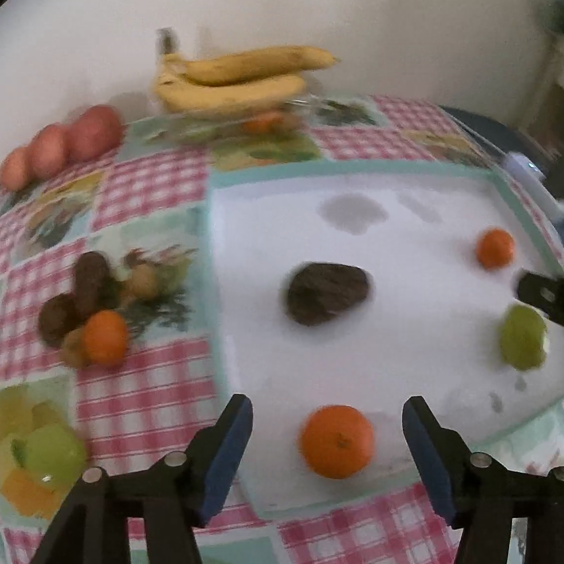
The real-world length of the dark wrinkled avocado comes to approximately 0.052 meters.
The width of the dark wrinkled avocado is 0.036 meters.
